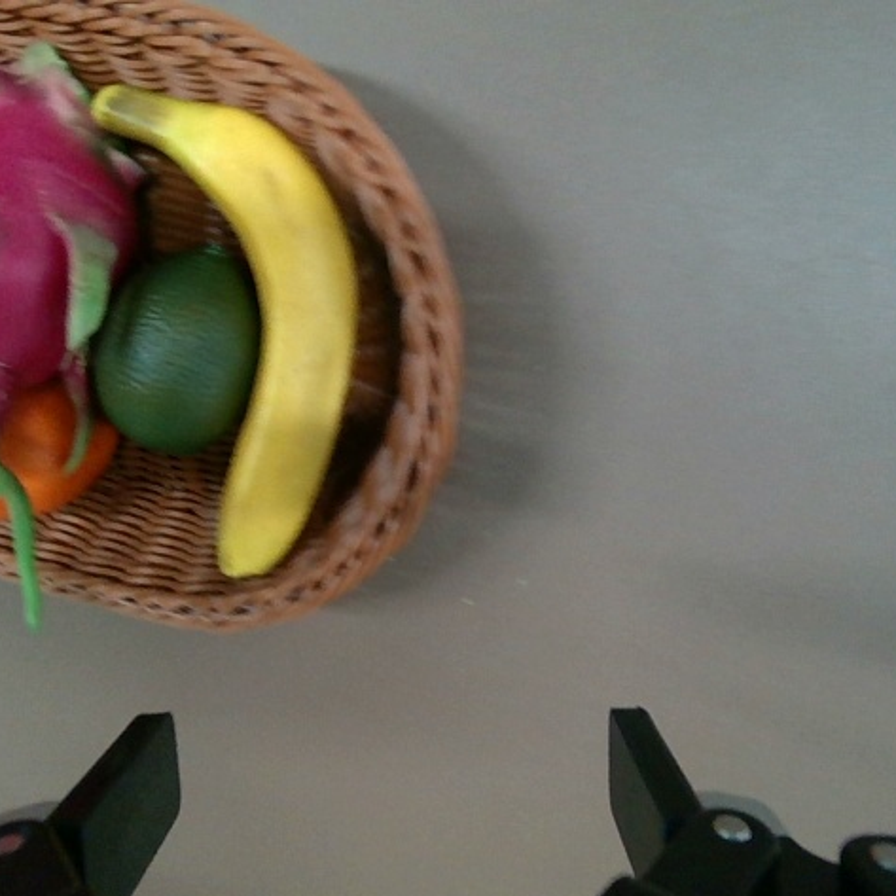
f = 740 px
from the fingertips, is the basket located at (423, 379) under 20 centimetres away
Reply YES or NO.
YES.

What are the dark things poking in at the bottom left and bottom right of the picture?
They are the black fingers of a gripper.

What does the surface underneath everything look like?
It is a plain, smooth grey surface with a few soft shadows on it.

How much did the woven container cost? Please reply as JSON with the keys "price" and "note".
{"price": null, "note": "The photo doesn't show what it cost, so I can't tell."}

